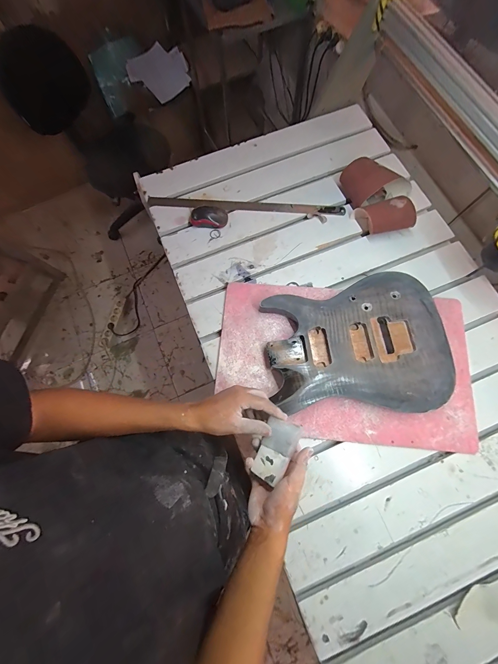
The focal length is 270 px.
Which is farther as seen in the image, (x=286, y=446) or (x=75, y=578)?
(x=286, y=446)

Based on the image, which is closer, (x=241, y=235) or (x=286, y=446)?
(x=286, y=446)

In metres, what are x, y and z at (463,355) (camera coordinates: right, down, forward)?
(0.469, 0.051, 0.587)

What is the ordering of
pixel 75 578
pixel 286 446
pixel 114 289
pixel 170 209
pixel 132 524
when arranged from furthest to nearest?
pixel 114 289, pixel 170 209, pixel 286 446, pixel 132 524, pixel 75 578

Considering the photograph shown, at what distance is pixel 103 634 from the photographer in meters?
0.19

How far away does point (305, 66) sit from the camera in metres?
1.08

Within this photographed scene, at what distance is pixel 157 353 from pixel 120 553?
4.142 feet

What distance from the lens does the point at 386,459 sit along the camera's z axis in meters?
0.54

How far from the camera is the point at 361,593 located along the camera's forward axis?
0.49m

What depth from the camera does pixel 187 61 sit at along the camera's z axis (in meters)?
1.40

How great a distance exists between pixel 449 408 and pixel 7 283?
6.369 ft

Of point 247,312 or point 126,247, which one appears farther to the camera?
point 126,247

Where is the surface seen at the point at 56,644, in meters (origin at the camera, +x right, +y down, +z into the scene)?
(-0.121, 0.195, 0.168)

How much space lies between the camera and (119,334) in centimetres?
144.5

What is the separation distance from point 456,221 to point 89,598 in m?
1.10

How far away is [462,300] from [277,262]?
452 mm

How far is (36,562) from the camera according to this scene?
187mm

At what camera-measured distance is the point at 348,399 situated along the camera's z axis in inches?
22.49

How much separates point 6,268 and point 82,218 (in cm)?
49.1

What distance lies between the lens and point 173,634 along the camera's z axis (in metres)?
0.24

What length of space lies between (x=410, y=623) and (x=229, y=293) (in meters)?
0.71

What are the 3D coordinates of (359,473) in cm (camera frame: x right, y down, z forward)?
(22.2, 28.4, 53.9)

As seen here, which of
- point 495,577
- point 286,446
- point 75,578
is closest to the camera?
point 75,578
